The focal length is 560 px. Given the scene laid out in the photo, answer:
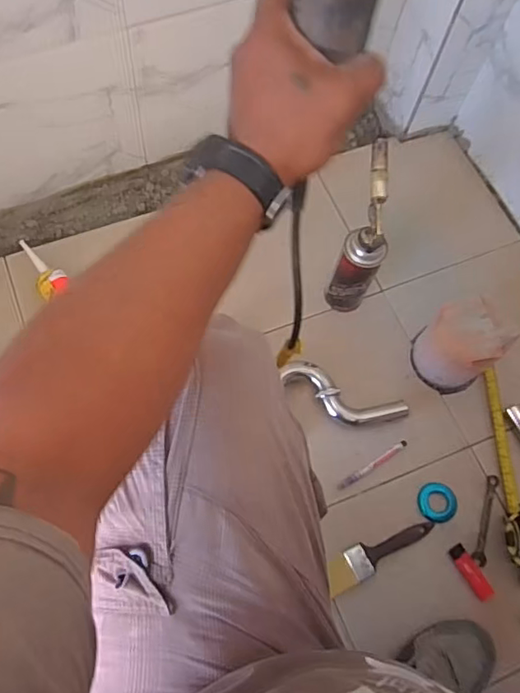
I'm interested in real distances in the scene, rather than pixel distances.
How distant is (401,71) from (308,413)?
0.683 m

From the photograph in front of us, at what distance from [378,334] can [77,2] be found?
671 mm

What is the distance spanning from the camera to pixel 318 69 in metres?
0.339

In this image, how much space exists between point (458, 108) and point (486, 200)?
194 mm

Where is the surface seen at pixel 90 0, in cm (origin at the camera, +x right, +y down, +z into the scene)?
(-22.6, -45.9, 74.4)

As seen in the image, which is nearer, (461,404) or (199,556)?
(199,556)

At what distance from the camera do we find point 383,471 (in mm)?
886

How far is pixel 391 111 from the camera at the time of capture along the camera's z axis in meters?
1.166

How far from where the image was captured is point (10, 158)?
930 mm

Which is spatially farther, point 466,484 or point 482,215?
point 482,215

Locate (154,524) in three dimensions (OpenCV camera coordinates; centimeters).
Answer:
(-7.5, 12.7, 39.5)

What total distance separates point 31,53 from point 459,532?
933mm

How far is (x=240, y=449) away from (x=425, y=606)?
1.861 ft

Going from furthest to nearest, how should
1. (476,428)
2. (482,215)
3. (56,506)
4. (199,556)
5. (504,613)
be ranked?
1. (482,215)
2. (476,428)
3. (504,613)
4. (199,556)
5. (56,506)

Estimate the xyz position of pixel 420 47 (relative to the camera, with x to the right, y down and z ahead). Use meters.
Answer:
(0.282, -0.530, 1.022)

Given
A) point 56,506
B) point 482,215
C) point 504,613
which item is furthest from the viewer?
point 482,215

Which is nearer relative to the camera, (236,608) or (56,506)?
(56,506)

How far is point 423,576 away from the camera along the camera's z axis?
84.5cm

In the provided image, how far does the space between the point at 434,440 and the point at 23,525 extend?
79.2 centimetres

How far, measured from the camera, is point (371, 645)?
0.808m

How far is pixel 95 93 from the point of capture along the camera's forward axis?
882 millimetres

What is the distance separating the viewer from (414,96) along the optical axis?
1098mm

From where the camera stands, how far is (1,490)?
0.237 meters
